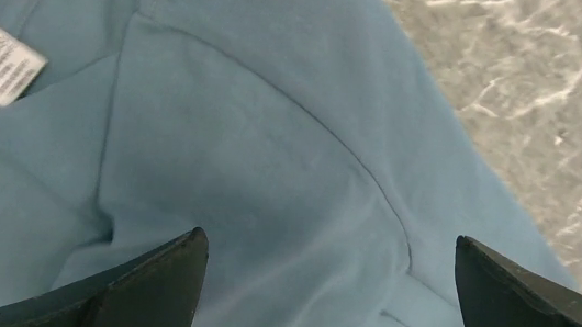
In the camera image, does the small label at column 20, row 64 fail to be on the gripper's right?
yes
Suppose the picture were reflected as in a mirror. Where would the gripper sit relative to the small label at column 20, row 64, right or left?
left
